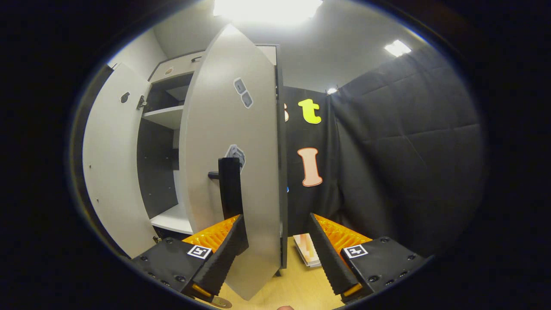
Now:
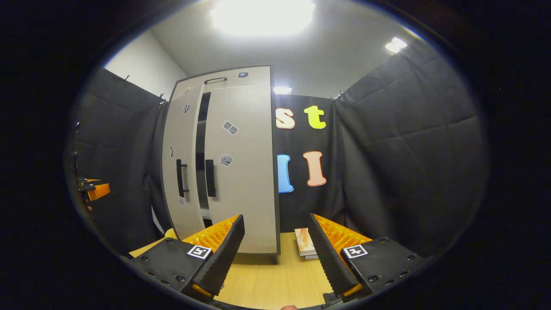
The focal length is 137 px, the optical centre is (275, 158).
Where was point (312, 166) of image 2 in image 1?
[307, 164]
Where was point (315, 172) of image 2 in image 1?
[311, 170]
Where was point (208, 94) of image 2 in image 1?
[194, 73]
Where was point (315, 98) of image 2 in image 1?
[309, 92]
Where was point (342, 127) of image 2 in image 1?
[337, 123]
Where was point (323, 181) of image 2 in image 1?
[319, 180]
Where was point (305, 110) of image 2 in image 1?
[300, 103]
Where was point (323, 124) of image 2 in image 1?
[319, 119]
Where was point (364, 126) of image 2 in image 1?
[364, 123]
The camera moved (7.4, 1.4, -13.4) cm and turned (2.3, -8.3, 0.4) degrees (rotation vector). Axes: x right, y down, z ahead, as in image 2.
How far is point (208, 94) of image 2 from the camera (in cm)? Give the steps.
Same point in image 1: (194, 73)
Lens distortion: too large to triangulate
Estimated depth ≈ 52.1 cm
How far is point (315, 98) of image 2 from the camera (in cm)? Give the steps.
Same point in image 1: (309, 92)
Lens distortion: too large to triangulate
Estimated depth ≈ 120.8 cm
